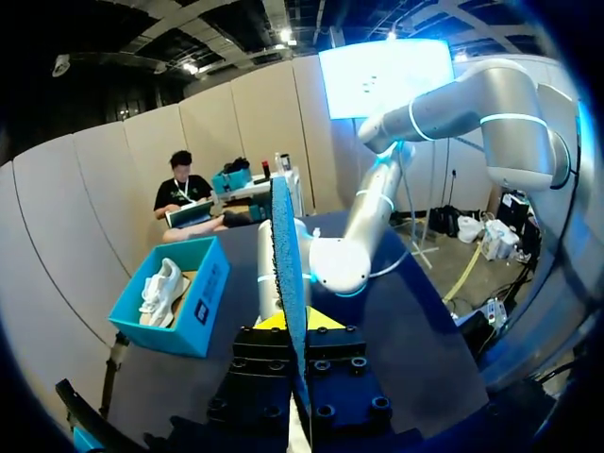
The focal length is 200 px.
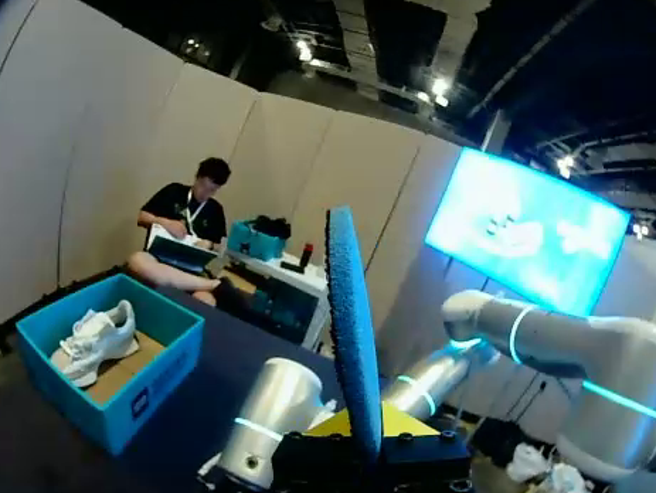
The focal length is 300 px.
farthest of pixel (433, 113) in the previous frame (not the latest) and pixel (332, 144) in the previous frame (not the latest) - pixel (332, 144) in the previous frame (not the latest)
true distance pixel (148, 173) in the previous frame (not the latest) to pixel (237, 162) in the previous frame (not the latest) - 1.17 meters
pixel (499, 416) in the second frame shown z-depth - 1.88 meters
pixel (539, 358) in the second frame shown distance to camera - 0.33 meters
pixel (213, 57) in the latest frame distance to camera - 5.09 meters
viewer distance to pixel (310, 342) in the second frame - 1.84 meters
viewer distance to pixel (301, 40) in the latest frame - 5.33 meters
